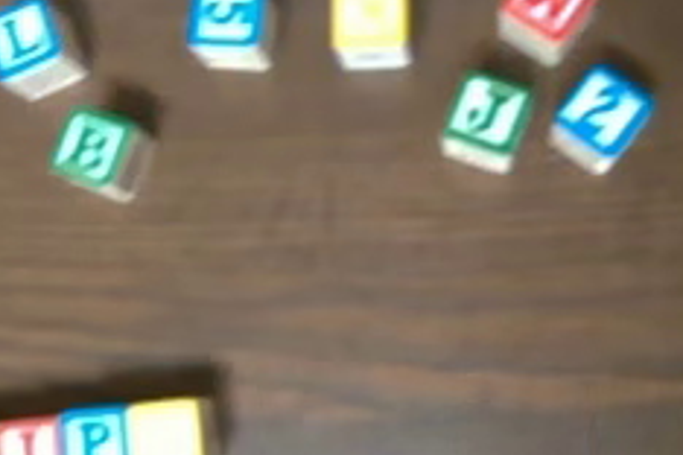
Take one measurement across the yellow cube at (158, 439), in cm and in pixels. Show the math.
Real span ≈ 3.1 cm
Edges: (130, 441), (203, 436)
Span in the image = √((203 - 130)² + (441 - 436)²) = 73 px
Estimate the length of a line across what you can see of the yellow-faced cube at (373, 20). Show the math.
Real span ≈ 3.1 cm
Edges: (333, 22), (406, 19)
Span in the image = √((406 - 333)² + (22 - 19)²) = 73 px
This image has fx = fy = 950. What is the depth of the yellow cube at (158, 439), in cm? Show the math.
Depth = focal length × real span / span in the image = 950 × 3.1 / 73 = 40.3 cm
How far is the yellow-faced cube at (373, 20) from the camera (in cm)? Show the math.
Depth = focal length × real span / span in the image = 950 × 3.1 / 73 = 40.3 cm
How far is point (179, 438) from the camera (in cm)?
39.5
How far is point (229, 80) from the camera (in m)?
0.436
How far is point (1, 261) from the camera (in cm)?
44.2
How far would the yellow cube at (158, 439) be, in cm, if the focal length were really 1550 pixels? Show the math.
Depth = focal length × real span / span in the image = 1550 × 3.1 / 73 = 65.8 cm
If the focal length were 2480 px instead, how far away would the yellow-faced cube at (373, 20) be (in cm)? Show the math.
Depth = focal length × real span / span in the image = 2480 × 3.1 / 73 = 105.3 cm
